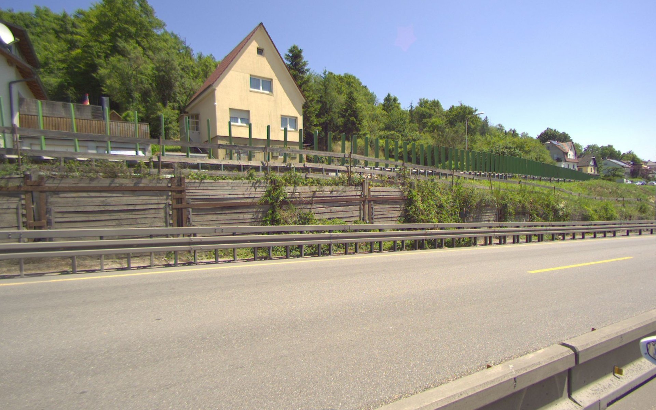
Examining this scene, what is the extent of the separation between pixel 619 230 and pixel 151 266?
88.1 feet

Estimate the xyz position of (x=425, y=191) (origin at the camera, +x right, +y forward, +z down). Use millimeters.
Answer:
(4066, 14330, -662)

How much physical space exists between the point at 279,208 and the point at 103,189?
4711 millimetres

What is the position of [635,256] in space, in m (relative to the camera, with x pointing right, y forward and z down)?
(9.42, 10.40, 1.46)

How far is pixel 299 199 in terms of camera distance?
440 inches

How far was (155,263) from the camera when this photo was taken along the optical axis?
819 cm

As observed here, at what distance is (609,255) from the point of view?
1056 cm

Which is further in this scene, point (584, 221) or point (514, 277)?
point (584, 221)

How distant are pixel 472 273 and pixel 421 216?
5845 millimetres

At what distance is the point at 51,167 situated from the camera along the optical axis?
26.3ft

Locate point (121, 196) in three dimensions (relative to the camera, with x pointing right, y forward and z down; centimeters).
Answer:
(-533, 858, -26)

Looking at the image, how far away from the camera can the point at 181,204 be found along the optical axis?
9.29 m

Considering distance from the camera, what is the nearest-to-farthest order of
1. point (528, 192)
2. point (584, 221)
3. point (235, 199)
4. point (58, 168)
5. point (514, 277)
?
point (514, 277), point (58, 168), point (235, 199), point (528, 192), point (584, 221)

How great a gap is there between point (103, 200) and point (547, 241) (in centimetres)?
1652

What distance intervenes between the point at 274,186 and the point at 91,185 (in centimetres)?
477

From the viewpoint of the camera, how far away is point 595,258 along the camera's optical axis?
976 cm

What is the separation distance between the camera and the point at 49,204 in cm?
791

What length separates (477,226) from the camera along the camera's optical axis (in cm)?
1629

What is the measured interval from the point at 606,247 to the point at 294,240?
1168 cm

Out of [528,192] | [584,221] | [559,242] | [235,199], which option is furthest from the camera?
[584,221]

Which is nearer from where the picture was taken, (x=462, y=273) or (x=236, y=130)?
(x=462, y=273)

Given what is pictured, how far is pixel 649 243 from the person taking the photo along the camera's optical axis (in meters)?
14.1

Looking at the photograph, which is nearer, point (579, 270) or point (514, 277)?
point (514, 277)
